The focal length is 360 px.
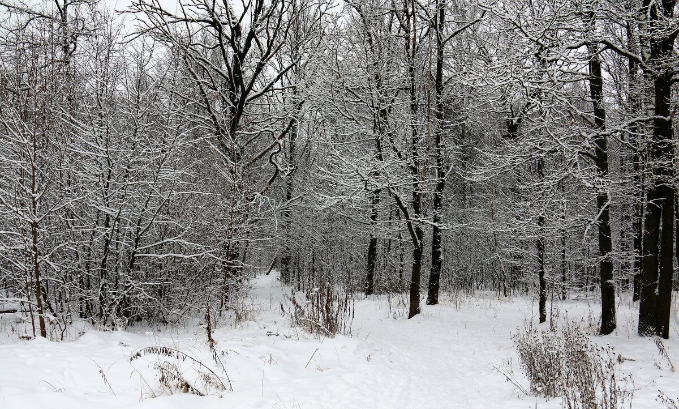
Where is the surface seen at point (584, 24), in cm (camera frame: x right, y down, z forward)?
(430, -317, 638)

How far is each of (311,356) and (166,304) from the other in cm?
374

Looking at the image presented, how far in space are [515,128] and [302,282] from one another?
1250 centimetres

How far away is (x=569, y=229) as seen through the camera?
31.9 ft

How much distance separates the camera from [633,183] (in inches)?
388

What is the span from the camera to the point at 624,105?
9.62 metres

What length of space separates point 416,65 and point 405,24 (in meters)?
1.79

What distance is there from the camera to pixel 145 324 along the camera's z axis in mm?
7383

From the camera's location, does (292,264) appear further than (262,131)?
Yes

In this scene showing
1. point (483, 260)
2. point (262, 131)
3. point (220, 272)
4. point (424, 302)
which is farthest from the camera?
point (483, 260)

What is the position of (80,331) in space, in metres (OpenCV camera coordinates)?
(-4.11, 2.00, 5.75)

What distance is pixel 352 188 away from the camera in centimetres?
922

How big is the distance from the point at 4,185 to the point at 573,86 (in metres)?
15.0

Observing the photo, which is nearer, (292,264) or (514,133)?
(514,133)

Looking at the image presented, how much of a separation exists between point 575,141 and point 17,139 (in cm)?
956

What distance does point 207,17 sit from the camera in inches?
385

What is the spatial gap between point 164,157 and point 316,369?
14.8 feet

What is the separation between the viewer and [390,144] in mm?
9609

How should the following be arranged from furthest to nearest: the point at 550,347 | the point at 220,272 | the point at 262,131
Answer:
the point at 262,131 > the point at 220,272 > the point at 550,347

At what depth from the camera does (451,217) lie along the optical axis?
18.2 m

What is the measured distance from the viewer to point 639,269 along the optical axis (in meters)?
10.5

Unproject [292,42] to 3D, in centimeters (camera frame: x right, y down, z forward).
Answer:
(-190, -659, 1482)

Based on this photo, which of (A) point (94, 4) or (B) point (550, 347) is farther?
(A) point (94, 4)
